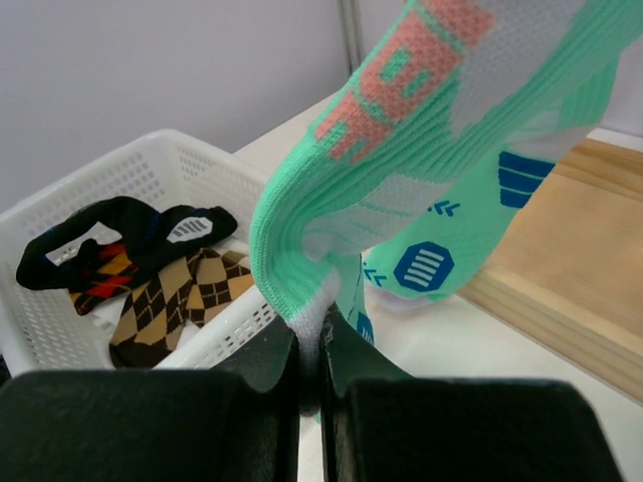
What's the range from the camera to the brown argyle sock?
In camera coordinates, the brown argyle sock has a depth of 0.413 m.
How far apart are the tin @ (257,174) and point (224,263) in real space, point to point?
I can't find the tin in this picture.
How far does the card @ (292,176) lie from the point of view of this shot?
I don't see the card anywhere in the frame.
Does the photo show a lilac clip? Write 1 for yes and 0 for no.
0
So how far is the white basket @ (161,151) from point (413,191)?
Measured in 3D, the distance from the white basket @ (161,151) to point (413,191) is 0.498 m.
